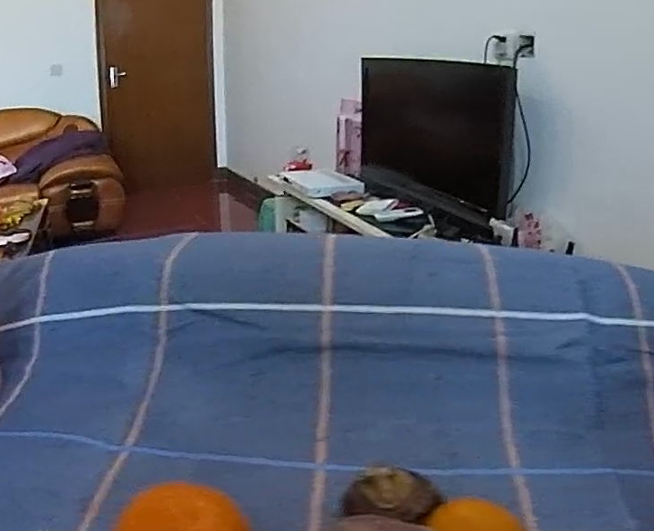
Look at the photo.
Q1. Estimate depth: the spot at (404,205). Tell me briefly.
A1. The spot at (404,205) sits 186.2 cm from the camera.

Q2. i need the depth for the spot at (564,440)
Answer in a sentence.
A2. The spot at (564,440) lies at roughly 24.5 cm from the camera.

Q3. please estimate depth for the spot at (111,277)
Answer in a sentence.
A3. In this image, the depth of the spot at (111,277) is roughly 31.2 cm.

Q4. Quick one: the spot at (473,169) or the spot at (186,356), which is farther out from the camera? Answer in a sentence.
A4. Of the spot at (186,356) and the spot at (473,169), the more remote from the camera is the spot at (473,169).

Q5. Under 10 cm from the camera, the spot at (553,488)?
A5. no

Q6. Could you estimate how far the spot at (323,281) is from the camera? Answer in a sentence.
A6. In camera coordinates, the spot at (323,281) has a depth of 29.9 cm.

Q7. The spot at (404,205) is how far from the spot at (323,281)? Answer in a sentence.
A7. The distance of the spot at (323,281) from the spot at (404,205) is about 160.0 cm.

